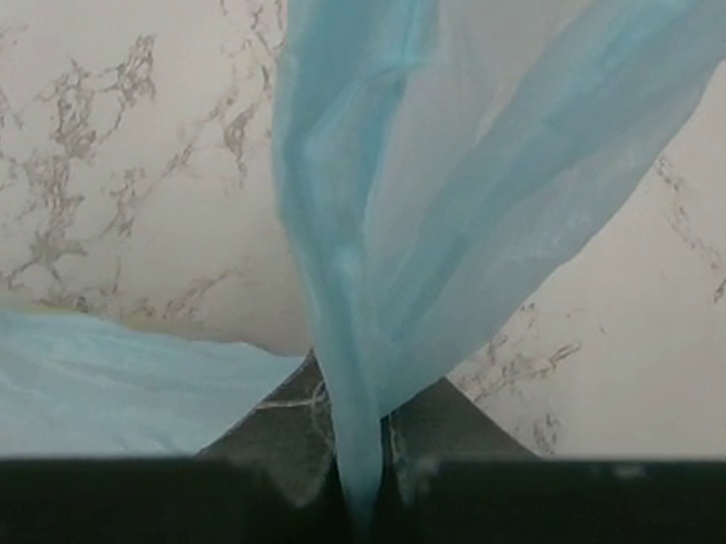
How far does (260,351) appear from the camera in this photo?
0.405 meters

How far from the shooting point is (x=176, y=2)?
490mm

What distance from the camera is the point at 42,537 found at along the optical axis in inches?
1.30

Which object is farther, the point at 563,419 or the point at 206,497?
the point at 563,419

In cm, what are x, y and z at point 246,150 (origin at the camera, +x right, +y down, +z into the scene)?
(-6.7, -7.1, 44.8)

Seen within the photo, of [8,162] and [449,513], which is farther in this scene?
[8,162]

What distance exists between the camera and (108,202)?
446 mm

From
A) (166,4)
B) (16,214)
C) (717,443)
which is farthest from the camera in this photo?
(166,4)

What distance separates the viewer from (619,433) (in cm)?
37.3

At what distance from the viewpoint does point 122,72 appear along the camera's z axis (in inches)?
18.76

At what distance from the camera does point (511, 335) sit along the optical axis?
39.5cm

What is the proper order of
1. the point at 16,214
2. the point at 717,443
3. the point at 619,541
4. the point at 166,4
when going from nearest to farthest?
1. the point at 619,541
2. the point at 717,443
3. the point at 16,214
4. the point at 166,4

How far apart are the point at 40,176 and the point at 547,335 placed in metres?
0.302

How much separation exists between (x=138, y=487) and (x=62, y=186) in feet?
1.487

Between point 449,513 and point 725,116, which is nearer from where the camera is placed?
point 449,513

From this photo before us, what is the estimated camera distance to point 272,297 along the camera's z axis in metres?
0.416

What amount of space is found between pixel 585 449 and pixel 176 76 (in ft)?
1.031

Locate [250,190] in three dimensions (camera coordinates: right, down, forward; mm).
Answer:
(-63, -47, 439)

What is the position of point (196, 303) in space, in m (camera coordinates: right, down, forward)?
(-0.088, 0.016, 0.419)

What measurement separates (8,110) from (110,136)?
7.2cm

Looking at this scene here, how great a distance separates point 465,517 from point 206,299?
39.5 centimetres

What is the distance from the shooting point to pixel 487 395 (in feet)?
1.267

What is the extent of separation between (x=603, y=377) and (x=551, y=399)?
28mm
